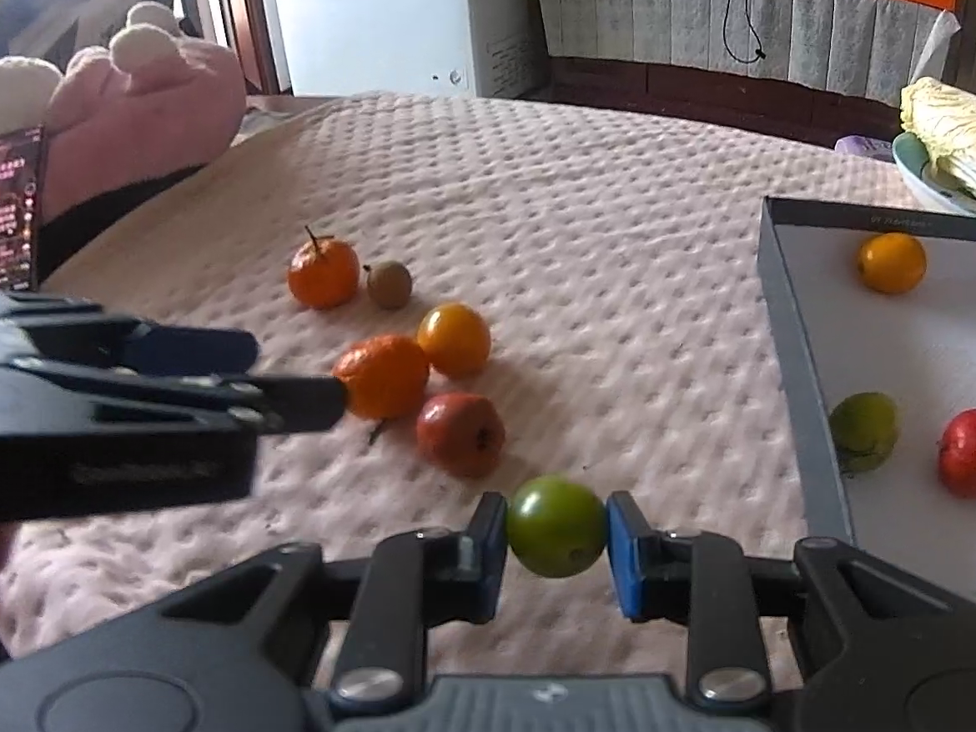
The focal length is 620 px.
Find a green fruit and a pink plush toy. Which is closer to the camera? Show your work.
Green fruit: pixel (555, 526), depth ≈ 12.9 cm
Pink plush toy: pixel (84, 109), depth ≈ 38.6 cm
Compare the depths: 12.9 < 38.6
Closer to the camera: green fruit
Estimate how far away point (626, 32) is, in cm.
164.8
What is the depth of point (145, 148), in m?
0.41
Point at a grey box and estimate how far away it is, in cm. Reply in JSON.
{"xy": [806, 376], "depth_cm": 20.8}
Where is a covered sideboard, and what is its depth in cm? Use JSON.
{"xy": [710, 22], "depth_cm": 149.9}
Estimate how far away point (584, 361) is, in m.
0.27
